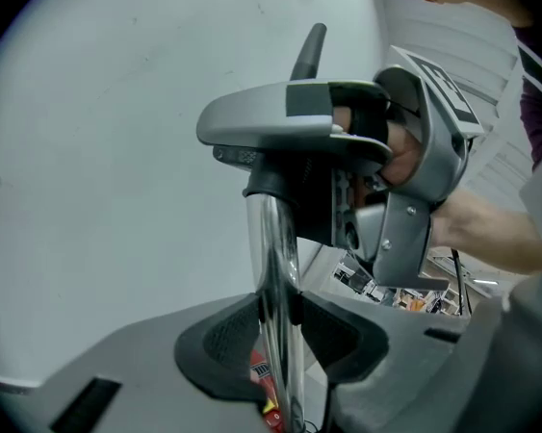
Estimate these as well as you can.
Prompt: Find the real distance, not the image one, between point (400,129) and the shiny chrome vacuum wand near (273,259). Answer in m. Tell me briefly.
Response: 0.12 m or so.

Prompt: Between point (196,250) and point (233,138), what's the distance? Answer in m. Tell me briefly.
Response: Straight line: 0.25 m.

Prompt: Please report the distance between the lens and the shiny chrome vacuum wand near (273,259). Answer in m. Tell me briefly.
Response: Around 0.08 m.

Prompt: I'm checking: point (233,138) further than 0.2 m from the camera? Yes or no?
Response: No.

